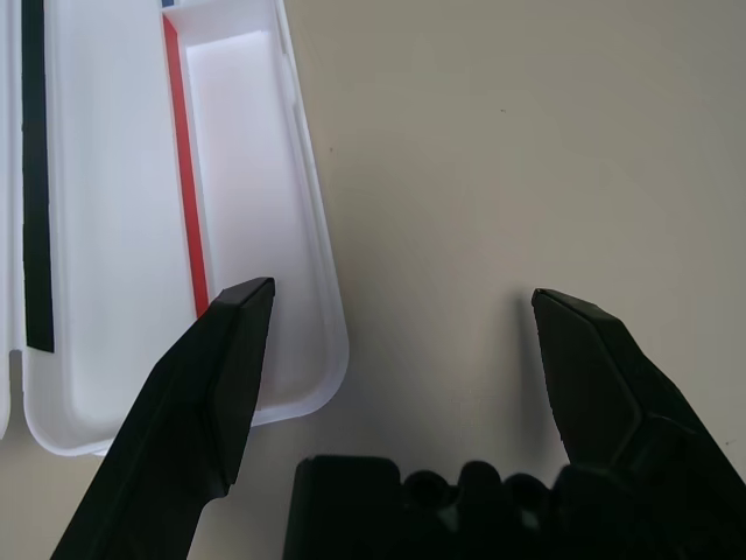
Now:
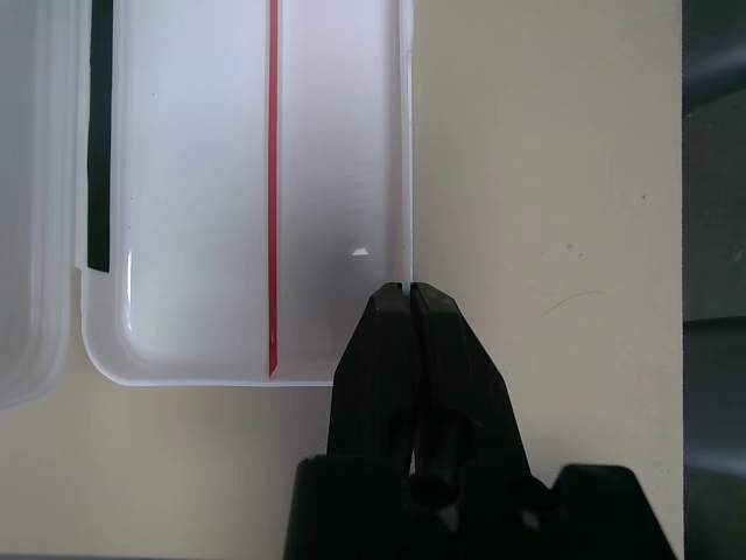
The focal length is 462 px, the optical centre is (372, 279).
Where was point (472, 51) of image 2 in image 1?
[570, 234]
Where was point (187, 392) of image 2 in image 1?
hidden
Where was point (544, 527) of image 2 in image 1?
on the gripper
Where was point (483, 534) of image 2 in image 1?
on the gripper
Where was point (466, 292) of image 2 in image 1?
hidden
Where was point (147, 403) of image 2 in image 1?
hidden
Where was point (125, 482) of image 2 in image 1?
out of view
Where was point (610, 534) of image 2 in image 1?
on the gripper
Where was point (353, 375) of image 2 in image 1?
on the gripper
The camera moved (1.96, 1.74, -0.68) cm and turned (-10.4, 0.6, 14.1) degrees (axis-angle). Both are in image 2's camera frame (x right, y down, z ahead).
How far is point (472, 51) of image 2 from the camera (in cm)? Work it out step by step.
In image 1: (570, 234)
Lens distortion: small
Without the rotation = (570, 234) rotated by (10.4, -0.6, -14.1) degrees = (545, 99)
Disparity in x = 545 - 472 = 73 px
Pixels from centre = 545 - 372 = 173 px
Depth = (focal length * move right - pixels from centre * move ahead) / disparity = (462 * 1.96 - 173 * (-0.68)) / 73 = (905.52 - (-117.64)) / 73 = 1023.16 / 73 = 14.0 cm
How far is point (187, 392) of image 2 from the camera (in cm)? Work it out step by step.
In image 1: hidden, so can't triangulate
Depth by eye ~ 14.3 cm
